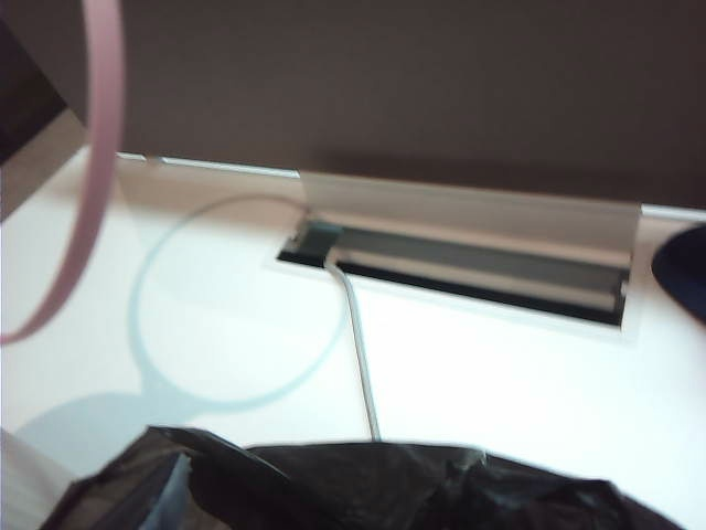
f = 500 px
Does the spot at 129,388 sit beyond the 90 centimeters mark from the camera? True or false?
False.

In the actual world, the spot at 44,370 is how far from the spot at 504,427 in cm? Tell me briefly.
I'd say 51.4 centimeters.

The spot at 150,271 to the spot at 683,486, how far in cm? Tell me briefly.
They're about 60.1 centimeters apart.

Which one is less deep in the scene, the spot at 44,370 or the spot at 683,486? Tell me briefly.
Closer: the spot at 683,486

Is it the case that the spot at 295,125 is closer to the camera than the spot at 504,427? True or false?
False.

